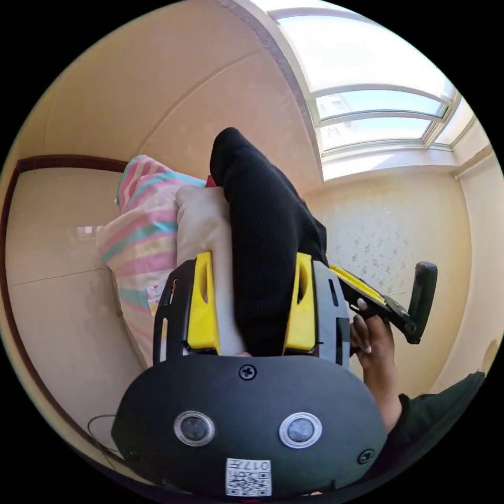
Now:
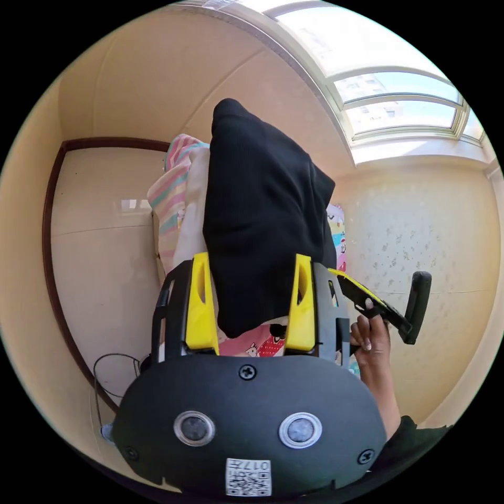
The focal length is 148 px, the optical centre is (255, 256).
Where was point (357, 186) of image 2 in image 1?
[324, 201]
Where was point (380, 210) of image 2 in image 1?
[348, 223]
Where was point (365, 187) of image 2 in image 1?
[332, 201]
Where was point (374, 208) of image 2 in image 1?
[341, 221]
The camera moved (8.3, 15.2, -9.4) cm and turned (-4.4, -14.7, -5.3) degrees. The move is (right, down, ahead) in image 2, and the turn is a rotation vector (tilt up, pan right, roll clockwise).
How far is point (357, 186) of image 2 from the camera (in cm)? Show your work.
In image 1: (324, 201)
Lens distortion: too large to triangulate
Estimated depth: about 147.4 cm
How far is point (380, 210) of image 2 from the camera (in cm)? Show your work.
In image 1: (348, 223)
Lens distortion: too large to triangulate
Estimated depth: about 133.1 cm
